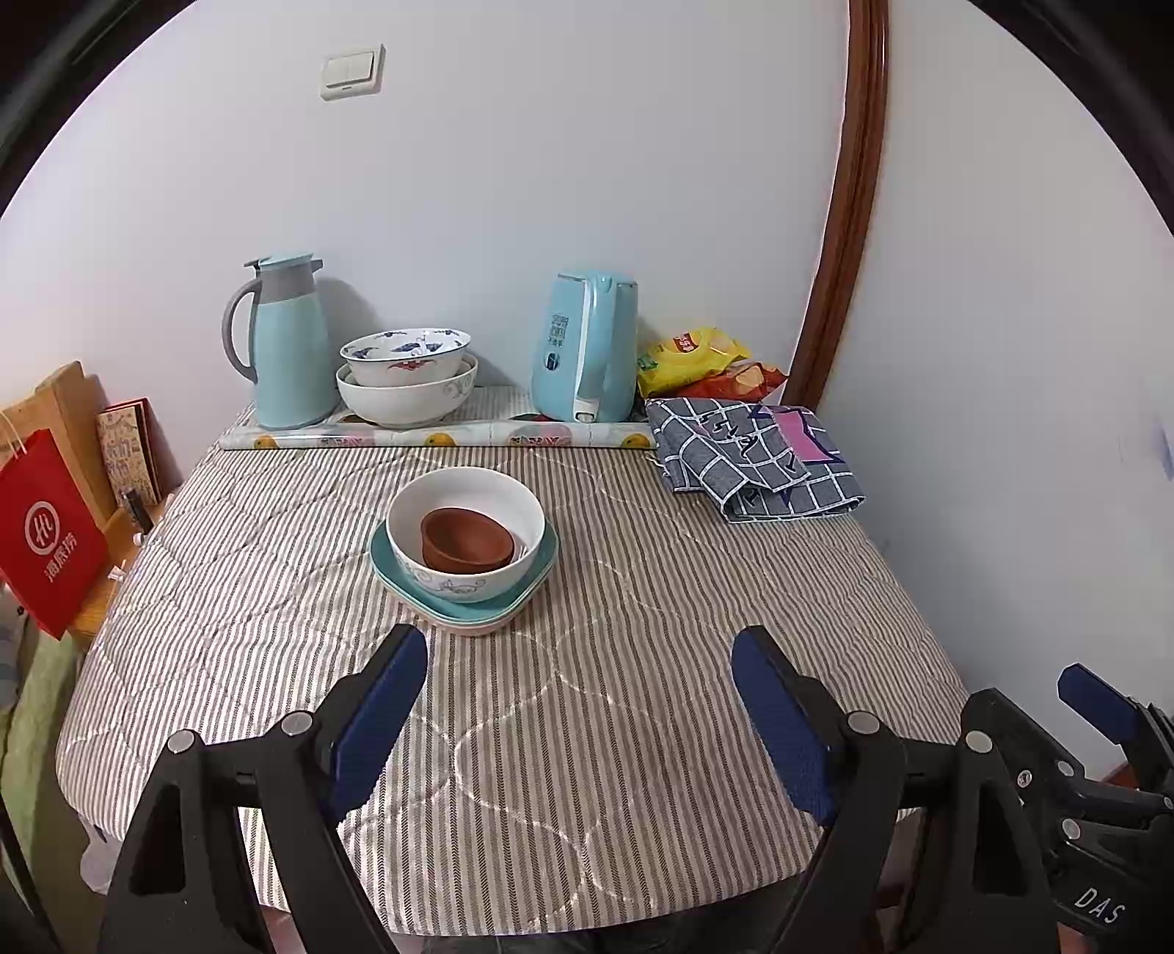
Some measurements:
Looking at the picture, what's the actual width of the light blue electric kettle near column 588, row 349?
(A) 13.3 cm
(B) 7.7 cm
(A) 13.3 cm
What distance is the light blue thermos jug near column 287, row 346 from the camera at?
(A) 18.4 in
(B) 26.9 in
(A) 18.4 in
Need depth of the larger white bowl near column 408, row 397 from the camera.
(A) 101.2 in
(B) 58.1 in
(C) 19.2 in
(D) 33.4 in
(C) 19.2 in
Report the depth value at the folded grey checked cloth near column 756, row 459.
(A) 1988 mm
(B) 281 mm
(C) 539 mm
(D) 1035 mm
(C) 539 mm
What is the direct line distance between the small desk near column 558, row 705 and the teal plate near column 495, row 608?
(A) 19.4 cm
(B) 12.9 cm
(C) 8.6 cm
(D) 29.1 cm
(C) 8.6 cm
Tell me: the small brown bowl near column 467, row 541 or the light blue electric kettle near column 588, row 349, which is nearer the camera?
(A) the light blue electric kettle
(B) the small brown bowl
(B) the small brown bowl
